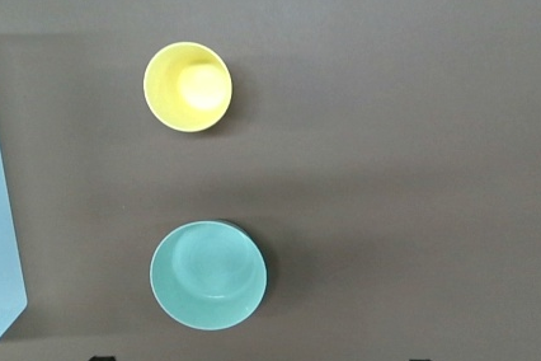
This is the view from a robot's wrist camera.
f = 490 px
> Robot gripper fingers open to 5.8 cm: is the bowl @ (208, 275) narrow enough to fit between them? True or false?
False
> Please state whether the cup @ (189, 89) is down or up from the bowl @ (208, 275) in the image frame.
Up
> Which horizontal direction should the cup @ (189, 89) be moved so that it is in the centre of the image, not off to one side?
Right
